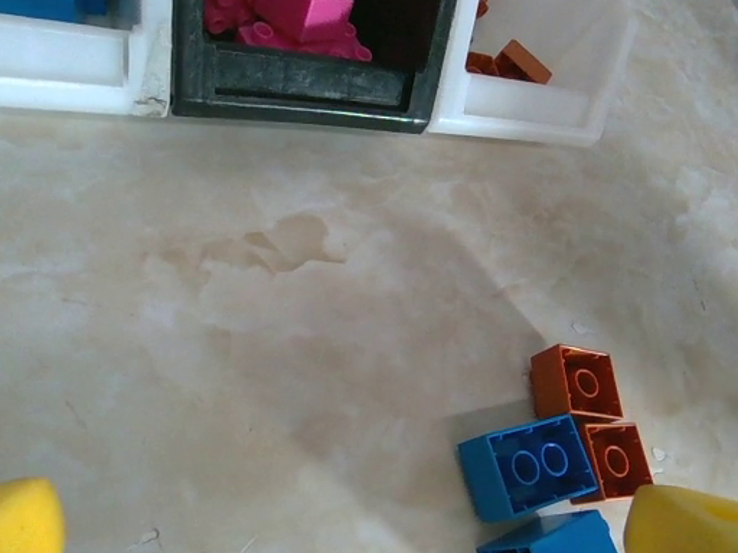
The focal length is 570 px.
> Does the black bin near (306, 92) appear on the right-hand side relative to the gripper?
no
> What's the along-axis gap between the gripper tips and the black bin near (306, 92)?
Around 185 mm forward.
